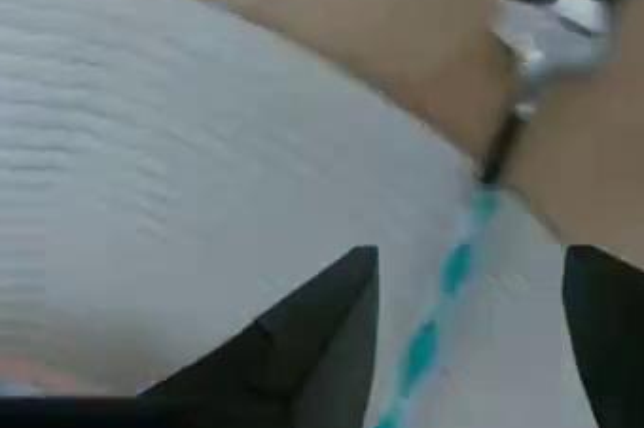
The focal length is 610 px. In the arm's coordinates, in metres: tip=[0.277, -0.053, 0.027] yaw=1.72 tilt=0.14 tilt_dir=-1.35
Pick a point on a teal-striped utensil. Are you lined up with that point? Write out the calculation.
Teal-striped utensil: pixel (447, 292)
Going straight down, the gripper lands at: (478, 199)
Error right in the image ≈ -0.007 m
Error up in the image ≈ -0.024 m
Image right, in the arm's axes = (cos(yaw), sin(yaw)) = (cos(1.72), sin(1.72)) = (-0.149, 0.989)
Image up, in the arm's axes = (-sin(yaw), cos(yaw)) = (-0.989, -0.149)
Move = error right * image right + error up * image up = -0.007 * (-0.149, 0.989) + (-0.024) * (-0.989, -0.149) = (0.025, -0.003) m
Target = tip + move = (0.277, -0.053) + (0.025, -0.003) = (0.302, -0.056) m
Distance to move = sqrt(0.025^2 + (-0.003)^2) = 0.025 m
Lined up (within 0.02 m)? 0.025 >= 0.02, so no
